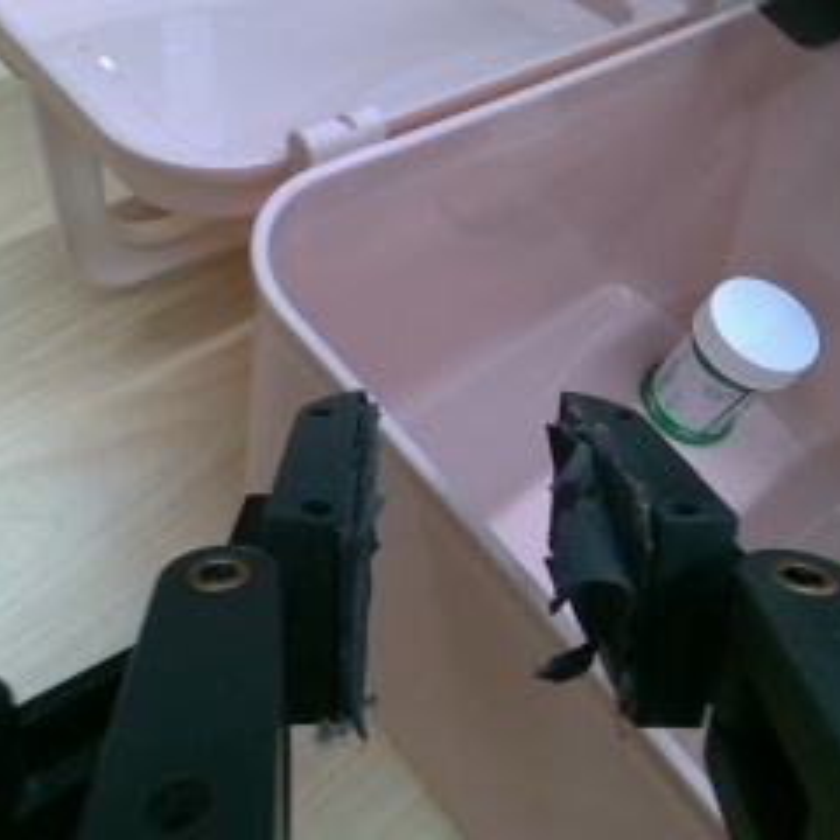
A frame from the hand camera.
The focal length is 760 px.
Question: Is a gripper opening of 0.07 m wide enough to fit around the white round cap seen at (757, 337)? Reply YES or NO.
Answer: YES

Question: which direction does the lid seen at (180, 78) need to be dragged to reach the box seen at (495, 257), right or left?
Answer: right

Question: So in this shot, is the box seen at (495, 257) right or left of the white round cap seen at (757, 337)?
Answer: left

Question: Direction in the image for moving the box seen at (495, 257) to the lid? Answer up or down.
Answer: up

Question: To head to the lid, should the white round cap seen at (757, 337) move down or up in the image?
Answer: up

